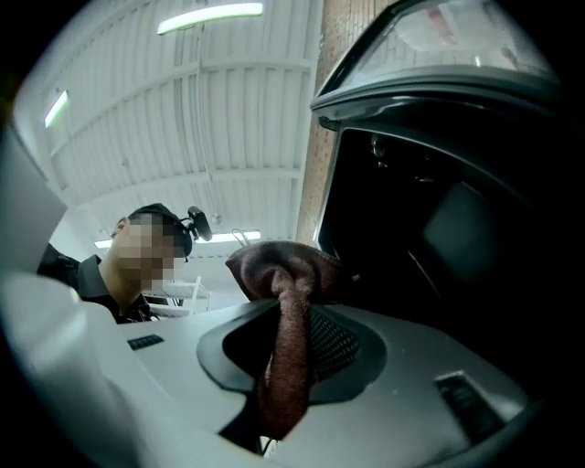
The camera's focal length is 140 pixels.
Query: So how far away from us is the point at x=173, y=180 in this picture? Answer in a sentence.
Result: Its depth is about 1.67 m.
Query: So how far away from us is the point at x=305, y=237 in this picture? Answer in a sentence.
Result: Its depth is about 1.82 m.
Query: So how far away from us is the point at x=341, y=135 in this picture? Answer in a sentence.
Result: Its depth is about 0.23 m.
Query: So how far away from us is the point at x=239, y=210 in this picture? Answer in a sentence.
Result: Its depth is about 2.31 m.
Query: So how far away from us is the point at x=313, y=161 in this picture? Answer in a sentence.
Result: Its depth is about 1.32 m.
Query: So how far away from us is the point at x=303, y=320 in this picture? Answer in a sentence.
Result: Its depth is about 0.08 m.
